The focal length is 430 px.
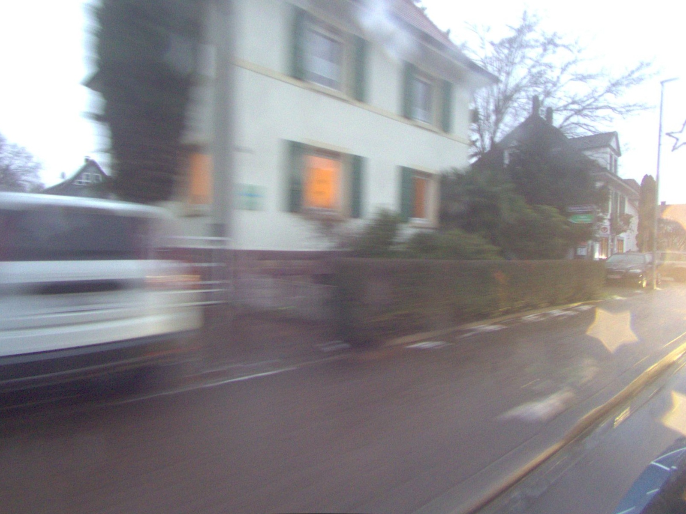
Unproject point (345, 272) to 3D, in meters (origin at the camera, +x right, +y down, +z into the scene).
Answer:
(0.03, 0.19, 5.58)

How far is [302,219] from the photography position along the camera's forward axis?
9.72 metres

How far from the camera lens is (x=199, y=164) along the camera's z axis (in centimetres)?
1057

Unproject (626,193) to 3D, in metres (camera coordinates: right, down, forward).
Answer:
(22.10, -4.76, 34.27)

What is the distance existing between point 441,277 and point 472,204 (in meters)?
7.46

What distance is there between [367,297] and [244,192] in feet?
14.0

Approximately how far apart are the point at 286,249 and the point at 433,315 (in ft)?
13.2

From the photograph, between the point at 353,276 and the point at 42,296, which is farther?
the point at 353,276

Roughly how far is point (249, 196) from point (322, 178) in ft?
19.0

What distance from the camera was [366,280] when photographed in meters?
5.41

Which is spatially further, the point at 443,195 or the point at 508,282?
the point at 443,195

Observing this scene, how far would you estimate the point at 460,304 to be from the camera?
23.7 ft

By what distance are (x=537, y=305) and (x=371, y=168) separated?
511 centimetres

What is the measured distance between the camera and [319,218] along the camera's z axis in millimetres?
8406

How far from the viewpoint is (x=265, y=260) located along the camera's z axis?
356 inches

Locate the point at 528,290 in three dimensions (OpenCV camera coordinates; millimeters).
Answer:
(3735, 643, 8795)

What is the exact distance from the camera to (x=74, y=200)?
9.80ft

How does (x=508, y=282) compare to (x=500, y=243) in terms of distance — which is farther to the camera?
(x=500, y=243)

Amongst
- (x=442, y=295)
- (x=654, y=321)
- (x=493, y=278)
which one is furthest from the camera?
(x=654, y=321)

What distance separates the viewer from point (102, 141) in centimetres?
714

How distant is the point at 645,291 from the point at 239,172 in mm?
14924

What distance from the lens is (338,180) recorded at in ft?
35.4

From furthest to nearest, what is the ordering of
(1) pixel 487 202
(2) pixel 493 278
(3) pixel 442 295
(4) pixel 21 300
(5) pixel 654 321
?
(1) pixel 487 202 > (5) pixel 654 321 > (2) pixel 493 278 > (3) pixel 442 295 > (4) pixel 21 300
